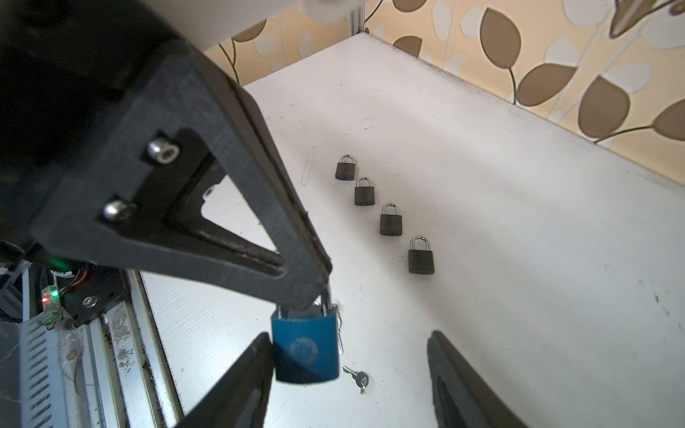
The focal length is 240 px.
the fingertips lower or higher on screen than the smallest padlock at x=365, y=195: lower
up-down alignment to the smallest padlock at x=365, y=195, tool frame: down: 6.7 cm
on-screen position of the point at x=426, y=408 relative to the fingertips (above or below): below
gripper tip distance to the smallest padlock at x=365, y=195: 29.6 cm
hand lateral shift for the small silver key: right: 1.2 cm
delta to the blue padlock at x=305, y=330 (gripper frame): left: 1.5 cm / up: 1.2 cm / back: 0.3 cm
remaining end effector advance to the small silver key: 9.4 cm
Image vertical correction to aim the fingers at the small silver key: down
